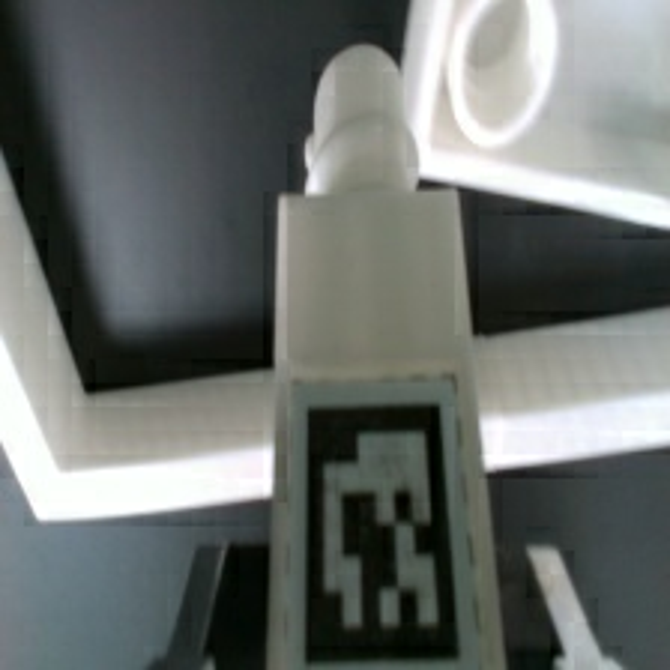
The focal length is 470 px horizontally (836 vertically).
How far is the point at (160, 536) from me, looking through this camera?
28.9 cm
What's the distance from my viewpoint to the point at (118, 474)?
22.3 cm
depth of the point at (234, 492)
22.6 cm
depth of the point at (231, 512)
28.0 cm
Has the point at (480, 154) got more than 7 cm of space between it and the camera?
Yes
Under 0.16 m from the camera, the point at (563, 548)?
No
